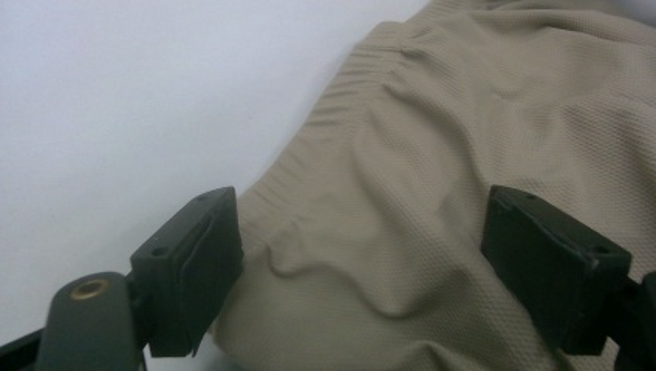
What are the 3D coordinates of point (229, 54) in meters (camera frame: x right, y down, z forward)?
(-0.051, -0.068, 0.174)

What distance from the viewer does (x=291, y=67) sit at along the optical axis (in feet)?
0.573

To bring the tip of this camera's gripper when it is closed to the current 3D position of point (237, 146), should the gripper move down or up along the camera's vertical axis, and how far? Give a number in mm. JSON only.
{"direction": "up", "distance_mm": 25}

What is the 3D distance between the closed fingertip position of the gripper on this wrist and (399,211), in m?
0.016

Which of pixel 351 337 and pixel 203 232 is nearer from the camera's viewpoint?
pixel 203 232

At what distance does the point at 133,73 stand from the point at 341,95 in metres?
0.101

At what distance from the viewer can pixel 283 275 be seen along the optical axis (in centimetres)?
10.5

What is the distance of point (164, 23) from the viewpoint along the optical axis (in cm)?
18.0

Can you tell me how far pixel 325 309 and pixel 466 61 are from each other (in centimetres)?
15.3

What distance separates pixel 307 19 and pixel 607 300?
18.9 centimetres

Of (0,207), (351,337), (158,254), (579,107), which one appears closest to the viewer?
(158,254)

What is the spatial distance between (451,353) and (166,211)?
4.34 inches

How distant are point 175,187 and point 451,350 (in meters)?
0.114

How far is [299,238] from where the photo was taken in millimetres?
114

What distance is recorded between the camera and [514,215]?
0.276 ft

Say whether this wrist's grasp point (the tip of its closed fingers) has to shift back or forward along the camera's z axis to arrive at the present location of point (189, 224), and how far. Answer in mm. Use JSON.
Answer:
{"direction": "back", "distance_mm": 40}

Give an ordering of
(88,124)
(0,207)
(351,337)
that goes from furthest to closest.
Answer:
(88,124), (0,207), (351,337)

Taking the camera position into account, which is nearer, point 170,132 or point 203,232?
point 203,232

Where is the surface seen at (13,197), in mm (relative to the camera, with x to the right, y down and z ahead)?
(-119, 4, 126)

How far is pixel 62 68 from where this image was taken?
0.518ft

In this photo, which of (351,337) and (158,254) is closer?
(158,254)

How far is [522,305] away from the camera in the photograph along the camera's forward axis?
8.8cm

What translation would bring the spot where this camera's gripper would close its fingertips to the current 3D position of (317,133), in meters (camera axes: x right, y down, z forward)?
(-0.014, -0.031, 0.036)

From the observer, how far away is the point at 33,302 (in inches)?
4.33

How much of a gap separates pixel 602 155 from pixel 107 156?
21.6 cm

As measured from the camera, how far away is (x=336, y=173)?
138 mm

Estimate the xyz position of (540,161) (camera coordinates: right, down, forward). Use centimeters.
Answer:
(9.4, -1.1, 14.8)
